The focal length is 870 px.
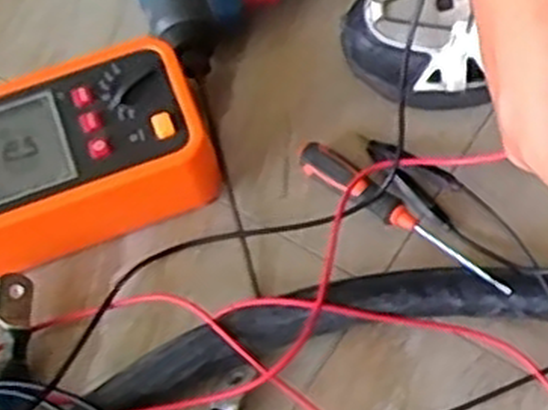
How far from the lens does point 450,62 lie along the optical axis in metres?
0.570

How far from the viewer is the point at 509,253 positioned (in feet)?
1.822

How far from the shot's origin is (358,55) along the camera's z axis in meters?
0.589

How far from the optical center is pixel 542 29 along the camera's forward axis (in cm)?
24.7

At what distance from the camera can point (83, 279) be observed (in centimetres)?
58.8

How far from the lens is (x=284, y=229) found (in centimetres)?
56.8

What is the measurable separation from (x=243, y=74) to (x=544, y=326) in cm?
28.3

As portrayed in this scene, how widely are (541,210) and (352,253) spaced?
0.129 meters

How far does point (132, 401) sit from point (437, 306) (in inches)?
7.38

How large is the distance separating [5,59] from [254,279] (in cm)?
26.5

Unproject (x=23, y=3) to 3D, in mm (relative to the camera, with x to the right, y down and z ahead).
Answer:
(-185, -149, 705)

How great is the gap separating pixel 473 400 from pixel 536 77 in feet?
1.012

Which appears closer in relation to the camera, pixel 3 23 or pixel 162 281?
pixel 162 281

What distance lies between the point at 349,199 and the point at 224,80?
0.148 meters

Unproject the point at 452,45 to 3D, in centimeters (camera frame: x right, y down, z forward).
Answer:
(11.6, -10.3, 56.5)

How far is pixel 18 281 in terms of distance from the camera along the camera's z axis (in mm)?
572

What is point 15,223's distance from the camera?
548 mm

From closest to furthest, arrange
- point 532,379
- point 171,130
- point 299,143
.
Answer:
1. point 532,379
2. point 171,130
3. point 299,143

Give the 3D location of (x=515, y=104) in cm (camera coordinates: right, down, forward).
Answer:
(7.2, -3.0, 25.6)

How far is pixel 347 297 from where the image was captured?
0.518m

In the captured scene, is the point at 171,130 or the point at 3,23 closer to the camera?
the point at 171,130

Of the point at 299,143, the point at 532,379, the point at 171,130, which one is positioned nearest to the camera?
the point at 532,379

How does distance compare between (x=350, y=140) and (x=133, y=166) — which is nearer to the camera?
(x=133, y=166)
